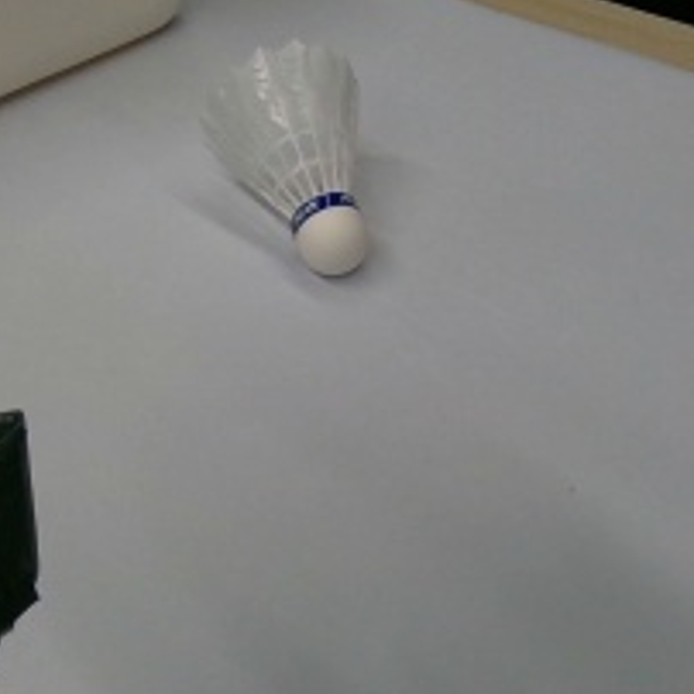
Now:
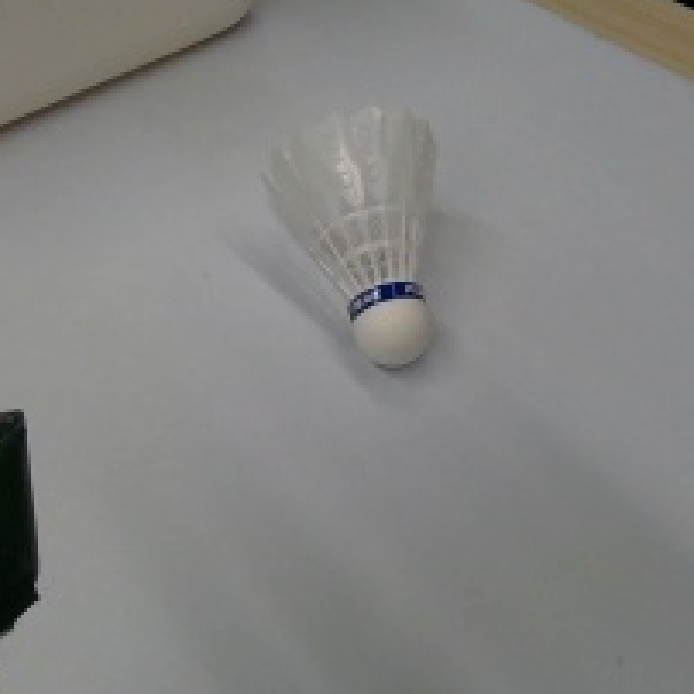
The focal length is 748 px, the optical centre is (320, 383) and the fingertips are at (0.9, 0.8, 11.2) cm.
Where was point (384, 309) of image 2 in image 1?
[321, 218]
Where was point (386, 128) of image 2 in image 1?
[309, 60]
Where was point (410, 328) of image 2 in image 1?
[348, 235]
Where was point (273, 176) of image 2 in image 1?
[209, 116]
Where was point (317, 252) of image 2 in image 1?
[258, 183]
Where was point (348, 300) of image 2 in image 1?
[289, 219]
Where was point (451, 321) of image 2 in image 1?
[388, 239]
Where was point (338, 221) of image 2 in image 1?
[273, 145]
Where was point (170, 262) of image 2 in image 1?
[119, 216]
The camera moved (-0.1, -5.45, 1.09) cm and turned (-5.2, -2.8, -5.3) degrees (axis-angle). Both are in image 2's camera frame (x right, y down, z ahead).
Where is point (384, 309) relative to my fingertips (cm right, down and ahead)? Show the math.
In image 1: (321, 218)
Lens distortion: small
Corrected for the turn = (321, 218) rotated by (5.2, 2.8, 5.3) degrees = (377, 147)
Shift in y = 147 - 309 = -162 px
Pixels from centre = 147 - 383 = -236 px
Depth = (focal length * move down - pixels from centre * move ahead) / shift = (748 * (-5.45) - (-236) * 1.09) / (-162) = (-4076.6 - (-257.24)) / (-162) = -3819.36 / (-162) = 23.6 cm
Right of the camera = (x - centre x) * depth / focal length = (384 - 320) * 23.6 / 748 = 2.0 cm
Down from the camera = (y - centre y) * depth / focal length = (309 - 383) * 23.6 / 748 = -2.3 cm
From the fingertips = (right, down, depth) - fingertips = (2.0, -2.3, 23.6) - (0.9, 0.8, 11.2) = (1.1, -3.1, 12.4) cm
Would closing now pinch that exact spot? no
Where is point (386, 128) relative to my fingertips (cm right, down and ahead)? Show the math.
In image 1: (309, 60)
Lens distortion: small
Corrected for the turn = (309, 60) rotated by (5.2, 2.8, 5.3) degrees = (380, -22)
Shift in y = -22 - 128 = -150 px
Pixels from centre = -22 - 383 = -405 px
Depth = (focal length * move down - pixels from centre * move ahead) / shift = (748 * (-5.45) - (-405) * 1.09) / (-150) = (-4076.6 - (-441.45)) / (-150) = -3635.15 / (-150) = 24.2 cm
Right of the camera = (x - centre x) * depth / focal length = (386 - 320) * 24.2 / 748 = 2.1 cm
Down from the camera = (y - centre y) * depth / focal length = (128 - 383) * 24.2 / 748 = -8.2 cm
From the fingertips = (right, down, depth) - fingertips = (2.1, -8.2, 24.2) - (0.9, 0.8, 11.2) = (1.2, -9.0, 13.0) cm
Would closing now pinch that exact spot? no
